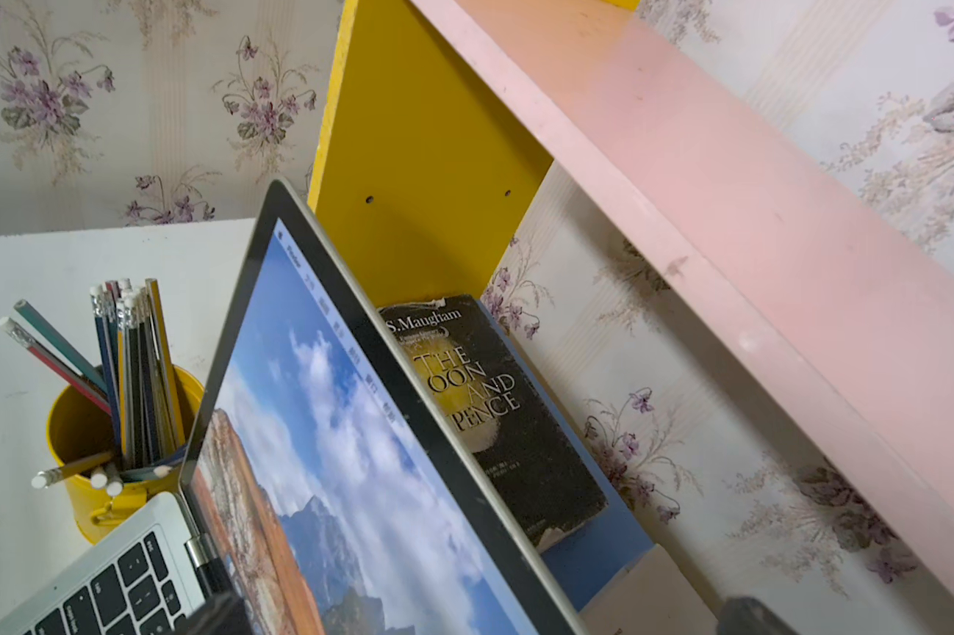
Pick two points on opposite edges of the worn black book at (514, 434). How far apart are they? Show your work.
Real size: about 21.5 cm
Endpoints: (424, 303), (578, 527)
Apparent size = sqrt((578 - 424)^2 + (527 - 303)^2) = 272 px
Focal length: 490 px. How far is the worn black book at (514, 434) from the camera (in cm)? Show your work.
Depth = focal length * real size / apparent size = 490 * 21.5 / 272 = 38.7 cm
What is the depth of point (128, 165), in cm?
57.7
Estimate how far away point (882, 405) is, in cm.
12.3
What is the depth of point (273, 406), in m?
0.20
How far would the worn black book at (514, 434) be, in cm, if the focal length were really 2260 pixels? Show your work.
Depth = focal length * real size / apparent size = 2260 * 21.5 / 272 = 178.6 cm
